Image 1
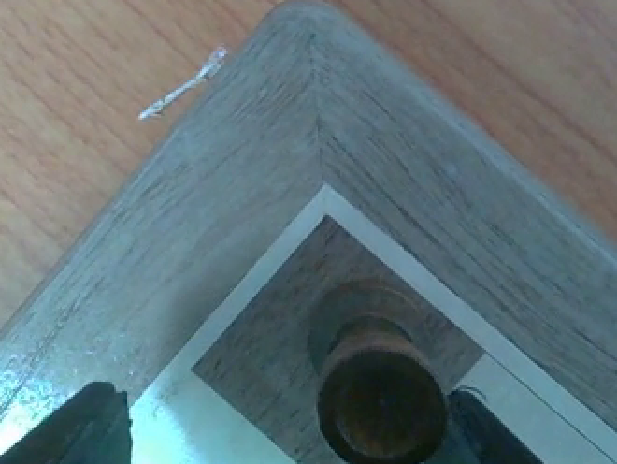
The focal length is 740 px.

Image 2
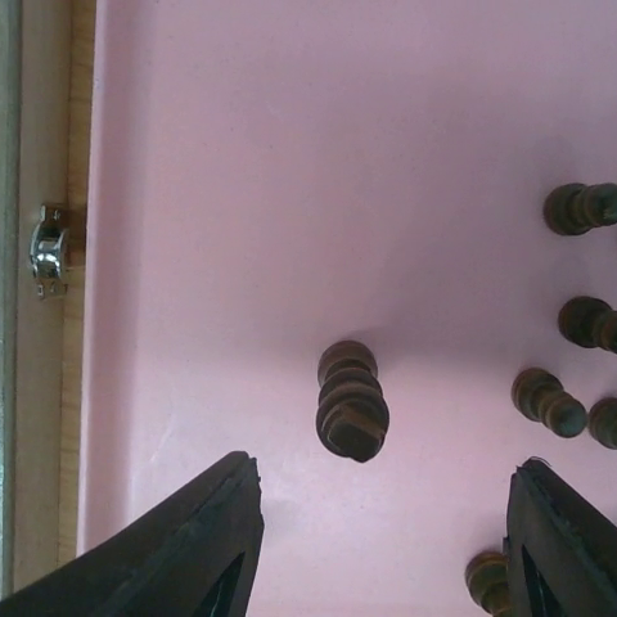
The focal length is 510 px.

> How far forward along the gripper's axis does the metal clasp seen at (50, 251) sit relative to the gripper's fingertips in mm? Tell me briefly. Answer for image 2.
Approx. 51 mm.
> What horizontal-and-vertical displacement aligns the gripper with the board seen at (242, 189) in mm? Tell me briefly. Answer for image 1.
7 mm to the left and 23 mm up.
